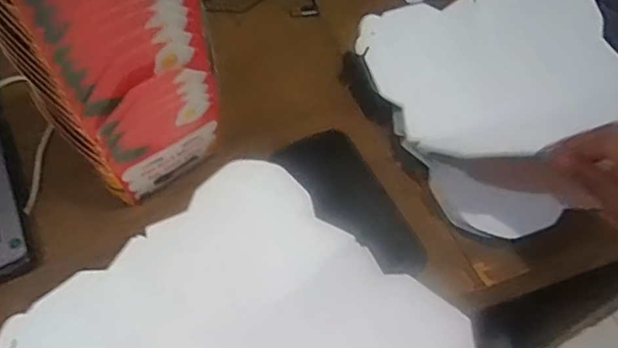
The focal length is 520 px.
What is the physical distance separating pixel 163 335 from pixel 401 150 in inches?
10.32

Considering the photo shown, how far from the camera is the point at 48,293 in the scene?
402mm

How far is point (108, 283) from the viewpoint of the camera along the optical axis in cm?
41.2

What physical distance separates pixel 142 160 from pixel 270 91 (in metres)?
0.179

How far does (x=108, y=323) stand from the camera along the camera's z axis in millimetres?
399

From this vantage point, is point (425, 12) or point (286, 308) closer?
point (286, 308)

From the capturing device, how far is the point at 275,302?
422 mm

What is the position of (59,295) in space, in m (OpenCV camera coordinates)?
(-0.194, 0.093, 0.401)

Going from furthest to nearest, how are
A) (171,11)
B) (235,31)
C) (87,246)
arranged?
(235,31) → (87,246) → (171,11)

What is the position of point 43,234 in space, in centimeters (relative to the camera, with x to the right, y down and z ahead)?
(-22.0, 5.0, 42.4)

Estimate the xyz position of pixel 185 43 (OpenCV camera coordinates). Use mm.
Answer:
(-84, -88, 344)

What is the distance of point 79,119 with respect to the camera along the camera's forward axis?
0.340 m

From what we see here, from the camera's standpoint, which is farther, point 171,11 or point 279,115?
point 279,115

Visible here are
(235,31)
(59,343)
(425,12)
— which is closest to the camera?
(59,343)

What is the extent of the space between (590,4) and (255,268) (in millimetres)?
428

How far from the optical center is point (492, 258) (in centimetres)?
43.6

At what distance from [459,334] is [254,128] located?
0.269 metres

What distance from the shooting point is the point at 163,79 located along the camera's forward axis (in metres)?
0.349

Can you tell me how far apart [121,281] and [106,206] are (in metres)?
0.070

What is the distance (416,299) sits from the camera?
1.259ft

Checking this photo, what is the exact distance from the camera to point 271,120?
0.524 meters

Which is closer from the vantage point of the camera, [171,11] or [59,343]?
[171,11]

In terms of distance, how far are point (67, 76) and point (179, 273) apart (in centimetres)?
18.8
